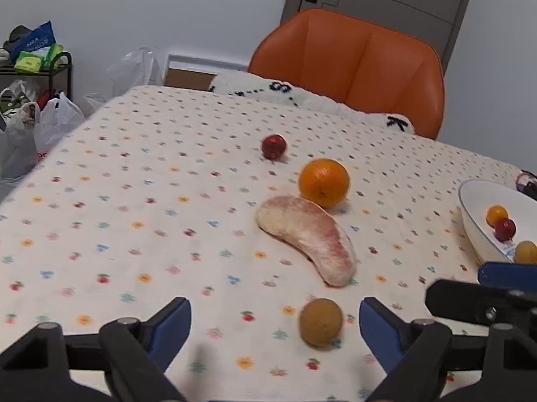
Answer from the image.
**Question:** Moving straight from the camera at a steady speed, which of the small brownish round fruit @ (321, 323) or the small red fruit @ (273, 145) would be reached sooner?
**Answer:** The small brownish round fruit.

**Question:** If the items were listed from top to bottom as they appear in the image, would the small red fruit @ (273, 145) come after the peeled pomelo segment?
**Answer:** No.

**Question:** After a vertical flip (top swapped with bottom), which half of the image would the part of the rack @ (12, 86) be in, right or left?
**Answer:** Left.

**Question:** Laying a cloth over one half of the frame, left or right, which half leaves the part of the rack @ (12, 86) covered?
**Answer:** Left.

